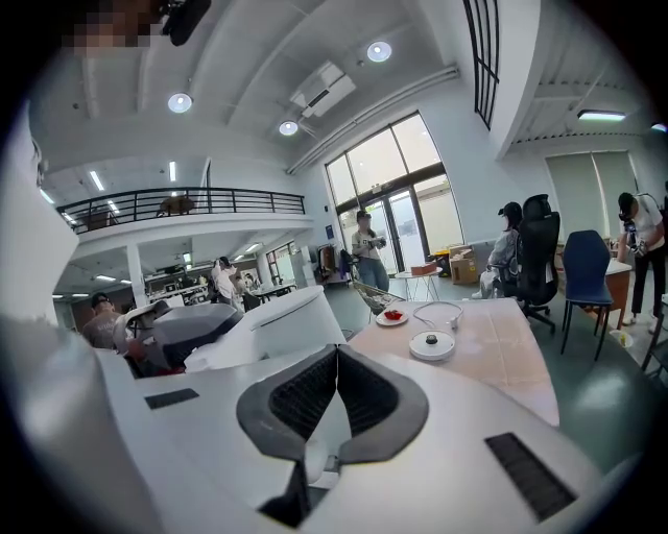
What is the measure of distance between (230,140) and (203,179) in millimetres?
1634

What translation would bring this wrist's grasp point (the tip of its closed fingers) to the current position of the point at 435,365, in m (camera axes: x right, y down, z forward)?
(0.280, 0.219, 0.244)

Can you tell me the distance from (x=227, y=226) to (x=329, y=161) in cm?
389.7

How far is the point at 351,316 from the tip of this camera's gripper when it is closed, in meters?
2.983

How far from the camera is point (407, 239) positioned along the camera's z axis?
4.133 m

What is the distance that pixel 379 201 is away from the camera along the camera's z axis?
434.7cm

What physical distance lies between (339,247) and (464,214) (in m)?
3.597

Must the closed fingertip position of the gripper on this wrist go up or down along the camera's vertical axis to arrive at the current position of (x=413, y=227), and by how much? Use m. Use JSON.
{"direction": "up", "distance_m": 1.122}

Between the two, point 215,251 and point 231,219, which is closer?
point 231,219

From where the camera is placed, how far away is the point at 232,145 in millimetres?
3775

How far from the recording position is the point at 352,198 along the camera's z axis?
15.524ft

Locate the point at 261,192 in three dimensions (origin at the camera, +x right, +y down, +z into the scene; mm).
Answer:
(-2385, -2373, 4441)

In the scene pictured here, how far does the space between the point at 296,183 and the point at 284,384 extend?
655.0 cm

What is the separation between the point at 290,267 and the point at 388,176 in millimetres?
4766

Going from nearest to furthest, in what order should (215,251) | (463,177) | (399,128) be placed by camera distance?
(463,177) → (399,128) → (215,251)

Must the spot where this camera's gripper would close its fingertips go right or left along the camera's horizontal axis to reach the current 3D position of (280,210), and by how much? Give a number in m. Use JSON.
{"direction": "left", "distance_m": 1.899}

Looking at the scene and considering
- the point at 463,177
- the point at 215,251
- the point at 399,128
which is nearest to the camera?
the point at 463,177

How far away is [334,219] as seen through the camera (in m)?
5.041

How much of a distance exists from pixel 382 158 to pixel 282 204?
138.81 inches

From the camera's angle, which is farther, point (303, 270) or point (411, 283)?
point (303, 270)

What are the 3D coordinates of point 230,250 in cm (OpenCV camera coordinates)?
(-402.4, -61.6, 527.1)

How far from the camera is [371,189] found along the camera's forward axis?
14.156 feet

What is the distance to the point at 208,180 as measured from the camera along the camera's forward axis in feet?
11.427

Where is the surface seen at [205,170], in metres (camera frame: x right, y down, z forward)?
(-3.961, -2.914, 3.464)

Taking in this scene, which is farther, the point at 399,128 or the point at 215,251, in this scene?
the point at 215,251

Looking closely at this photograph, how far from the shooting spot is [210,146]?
3.330 metres

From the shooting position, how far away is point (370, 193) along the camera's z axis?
436.7 cm
